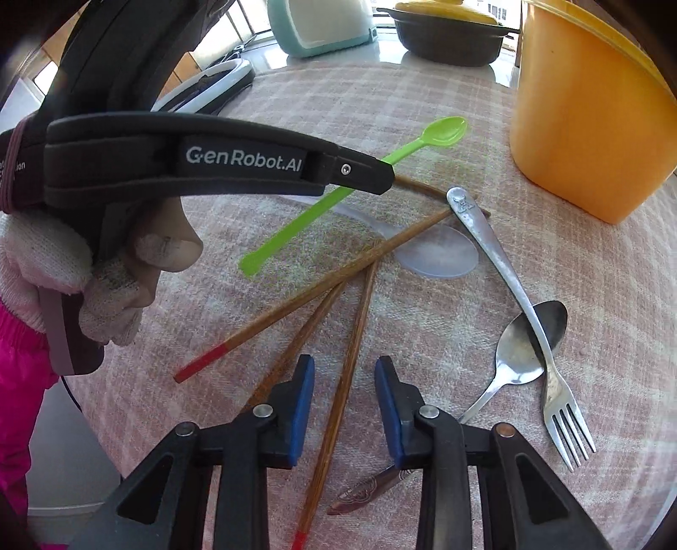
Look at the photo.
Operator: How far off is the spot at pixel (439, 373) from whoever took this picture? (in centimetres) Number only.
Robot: 11.8
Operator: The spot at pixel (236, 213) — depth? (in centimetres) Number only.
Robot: 17.8
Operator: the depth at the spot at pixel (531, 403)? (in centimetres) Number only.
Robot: 10.2
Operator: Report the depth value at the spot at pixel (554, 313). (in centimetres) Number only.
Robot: 10.2
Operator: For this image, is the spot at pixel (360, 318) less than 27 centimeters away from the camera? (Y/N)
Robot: Y
